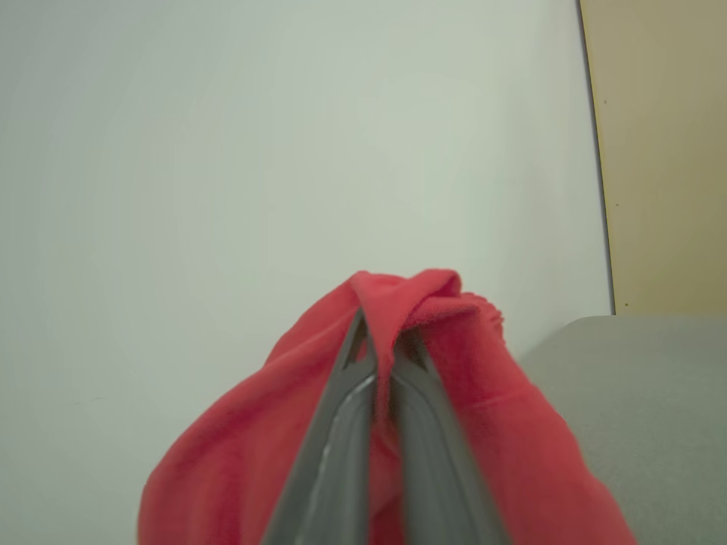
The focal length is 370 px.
the point at (x=14, y=200) camera range: 0.371 m.
direct distance the point at (x=82, y=428)–the point at (x=14, y=200): 0.242 m.
range the point at (x=70, y=167) to the point at (x=185, y=368): 0.253 m.
real distance the point at (x=106, y=335) to the point at (x=50, y=406): 0.083 m.
viewer distance to the point at (x=106, y=335): 0.422 m.
